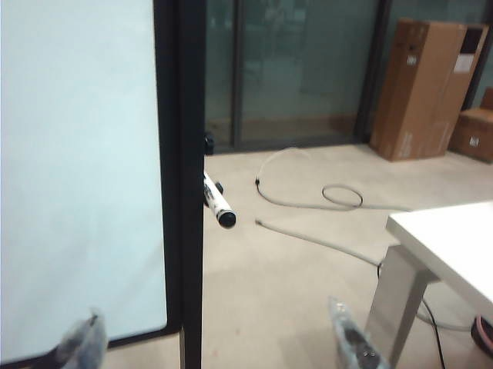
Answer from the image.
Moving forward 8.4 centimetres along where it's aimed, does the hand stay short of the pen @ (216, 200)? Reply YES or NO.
YES.
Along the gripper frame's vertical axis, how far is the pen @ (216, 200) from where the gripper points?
Down: 9.1 centimetres.
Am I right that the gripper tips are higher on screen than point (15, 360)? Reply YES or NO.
YES.
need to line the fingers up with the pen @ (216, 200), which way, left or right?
Left.
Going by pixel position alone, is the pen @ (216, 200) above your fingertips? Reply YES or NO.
YES.
